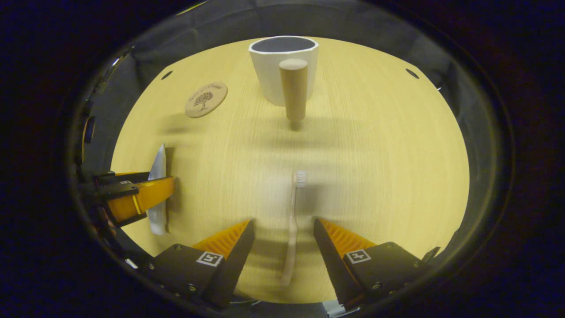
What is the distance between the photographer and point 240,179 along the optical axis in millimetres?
175

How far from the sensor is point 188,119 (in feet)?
0.647

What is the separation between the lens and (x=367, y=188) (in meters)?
0.160

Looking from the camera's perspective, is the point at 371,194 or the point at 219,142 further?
the point at 219,142

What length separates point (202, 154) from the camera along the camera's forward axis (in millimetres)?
185

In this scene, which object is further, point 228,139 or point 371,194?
point 228,139

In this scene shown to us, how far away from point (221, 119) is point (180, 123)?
0.093 m

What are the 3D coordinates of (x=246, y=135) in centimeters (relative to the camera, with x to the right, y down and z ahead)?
(-4.4, -5.6, 18.1)

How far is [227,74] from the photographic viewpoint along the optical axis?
0.207m

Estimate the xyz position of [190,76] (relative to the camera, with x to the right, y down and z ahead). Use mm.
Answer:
(-221, -269, 227)

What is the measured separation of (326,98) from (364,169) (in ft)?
0.408

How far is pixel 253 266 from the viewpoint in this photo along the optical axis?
154mm

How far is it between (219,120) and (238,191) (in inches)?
4.70

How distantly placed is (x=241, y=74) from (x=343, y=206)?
0.294 m

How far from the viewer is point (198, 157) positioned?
185mm

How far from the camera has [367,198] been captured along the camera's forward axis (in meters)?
0.158

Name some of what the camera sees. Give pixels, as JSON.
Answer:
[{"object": "cup", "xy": [282, 66]}, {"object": "toothbrush", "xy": [293, 221]}]
